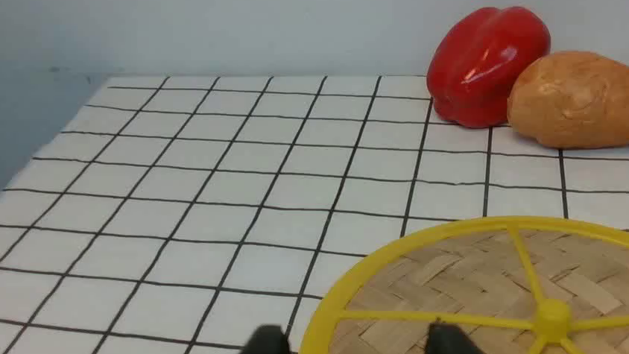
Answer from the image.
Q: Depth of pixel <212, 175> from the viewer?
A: 47.9 cm
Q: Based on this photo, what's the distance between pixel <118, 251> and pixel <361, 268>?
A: 15.6 cm
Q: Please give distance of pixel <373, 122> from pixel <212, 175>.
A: 13.1 cm
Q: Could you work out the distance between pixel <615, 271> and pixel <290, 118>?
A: 28.5 cm
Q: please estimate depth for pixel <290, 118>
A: 53.8 cm
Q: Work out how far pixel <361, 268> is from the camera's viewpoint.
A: 35.8 cm
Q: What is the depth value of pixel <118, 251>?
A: 41.6 cm
